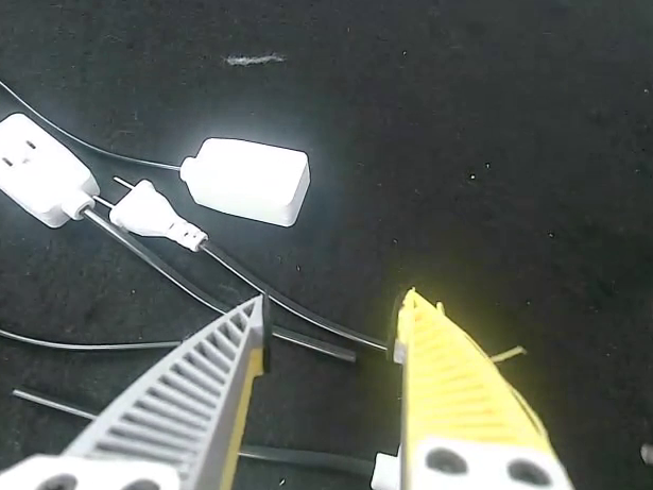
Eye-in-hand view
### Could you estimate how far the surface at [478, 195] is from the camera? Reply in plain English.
About 0.229 m from the camera.

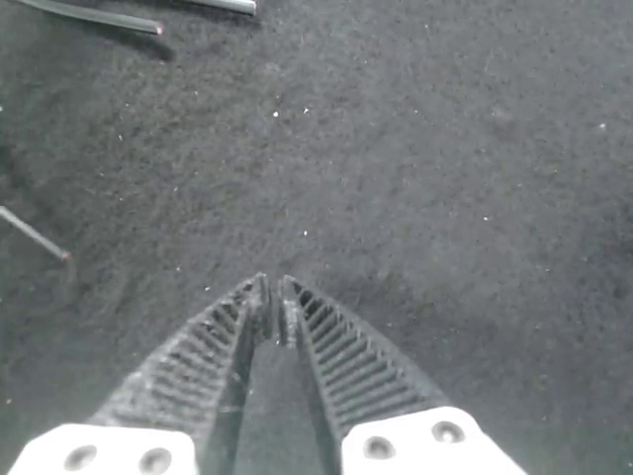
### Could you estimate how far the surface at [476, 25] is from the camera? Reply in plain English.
About 0.172 m from the camera.

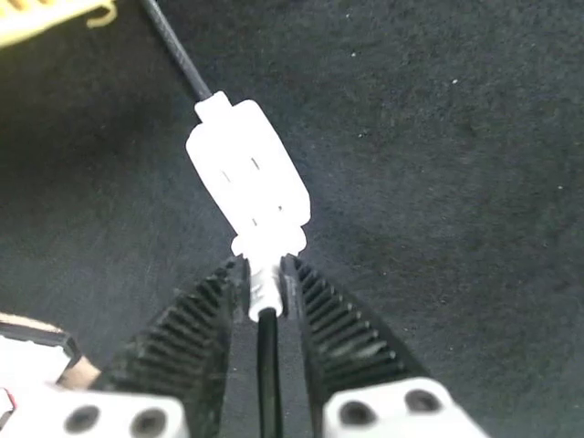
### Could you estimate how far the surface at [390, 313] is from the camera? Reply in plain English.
About 0.200 m from the camera.

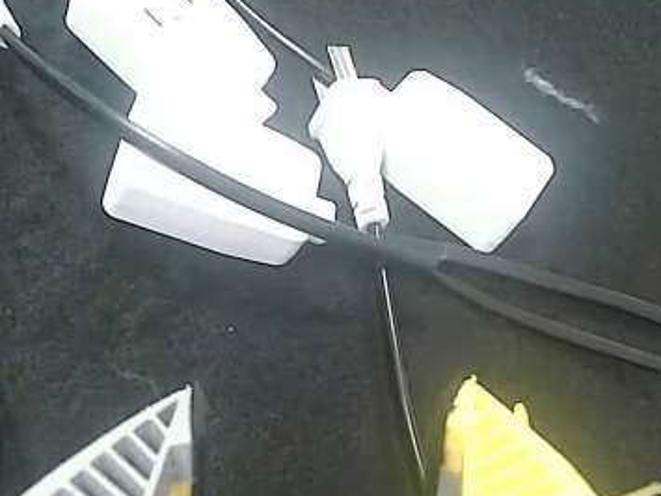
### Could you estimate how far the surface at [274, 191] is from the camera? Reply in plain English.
About 0.202 m from the camera.

